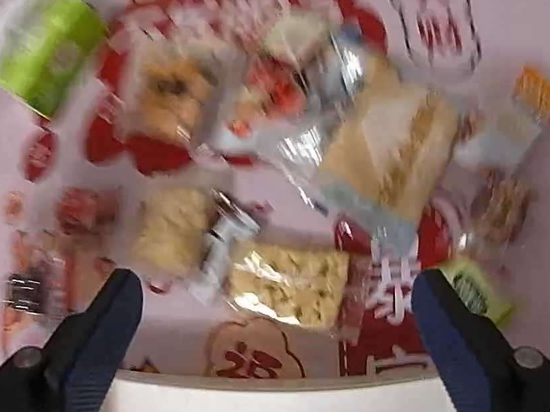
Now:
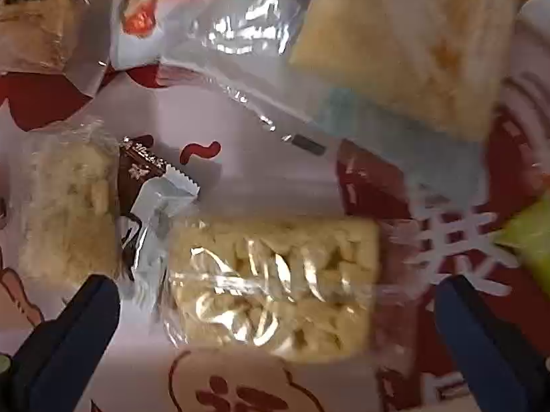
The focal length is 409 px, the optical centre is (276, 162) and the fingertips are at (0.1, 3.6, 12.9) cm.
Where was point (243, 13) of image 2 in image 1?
[300, 139]
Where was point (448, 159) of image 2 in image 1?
[394, 230]
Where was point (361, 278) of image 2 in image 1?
[337, 282]
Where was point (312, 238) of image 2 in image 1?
[314, 256]
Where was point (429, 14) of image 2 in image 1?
[391, 154]
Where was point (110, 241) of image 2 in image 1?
[198, 246]
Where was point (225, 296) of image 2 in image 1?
[262, 281]
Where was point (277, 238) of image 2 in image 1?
[296, 254]
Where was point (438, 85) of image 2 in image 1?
[390, 191]
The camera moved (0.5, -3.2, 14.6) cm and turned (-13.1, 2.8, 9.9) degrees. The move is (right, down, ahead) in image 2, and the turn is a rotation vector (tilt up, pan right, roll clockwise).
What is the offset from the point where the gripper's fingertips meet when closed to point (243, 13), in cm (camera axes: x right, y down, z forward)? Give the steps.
Match in image 1: (300, 139)
Lens distortion: too large to triangulate
Estimated depth ~ 13.8 cm
Right of the camera ~ -1.2 cm
Down from the camera ~ -5.3 cm
From the fingertips = (right, down, depth) - fingertips = (-1.2, -5.3, 13.8) - (0.1, 3.6, 12.9) = (-1.3, -8.9, 0.9) cm
Between the fingers? no
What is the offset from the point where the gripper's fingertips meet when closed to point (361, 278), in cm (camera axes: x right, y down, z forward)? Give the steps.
Match in image 1: (337, 282)
Lens distortion: small
Without the rotation = (337, 282) rotated by (13.1, -2.8, -9.9) degrees = (326, 175)
Disparity in y = 175 - 278 = -103 px
Pixels from centre = 175 - 162 = 13 px
Depth = (focal length * move down - pixels from centre * move ahead) / disparity = (409 * (-3.2) - 13 * 14.6) / (-103) = (-1308.8 - 189.8) / (-103) = -1498.6 / (-103) = 14.5 cm
Right of the camera ~ 3.1 cm
Down from the camera ~ 4.3 cm
From the fingertips = (right, down, depth) - fingertips = (3.1, 4.3, 14.5) - (0.1, 3.6, 12.9) = (3.0, 0.7, 1.6) cm
Between the fingers? maybe
